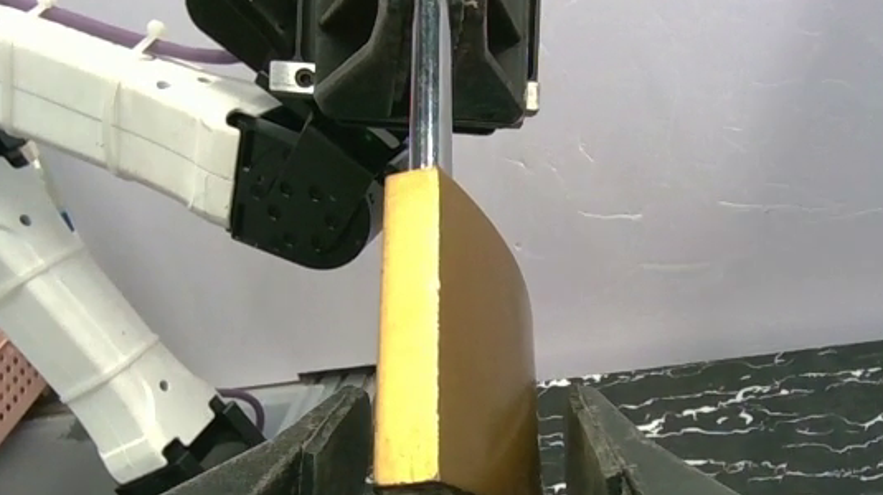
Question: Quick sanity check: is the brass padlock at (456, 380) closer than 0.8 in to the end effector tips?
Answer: no

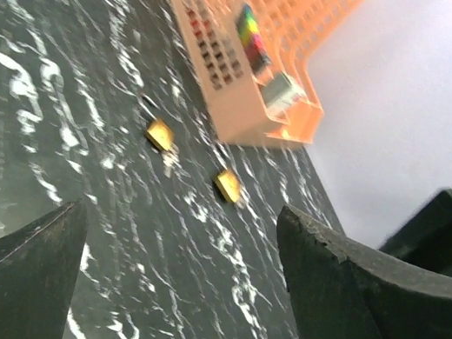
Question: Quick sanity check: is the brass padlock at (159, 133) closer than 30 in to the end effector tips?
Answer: yes

